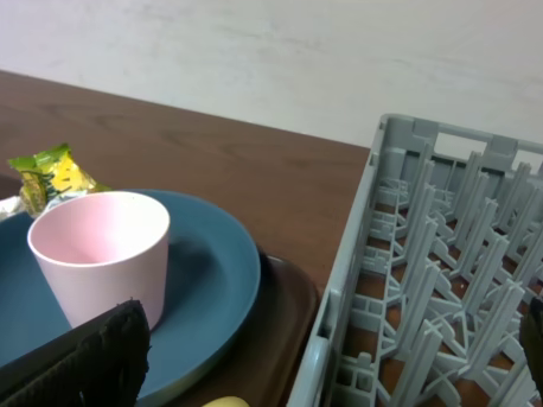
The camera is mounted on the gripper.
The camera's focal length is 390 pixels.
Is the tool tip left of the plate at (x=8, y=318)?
nope
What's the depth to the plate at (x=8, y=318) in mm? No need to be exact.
257 mm
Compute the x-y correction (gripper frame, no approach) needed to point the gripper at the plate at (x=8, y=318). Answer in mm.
217 mm left, 114 mm down
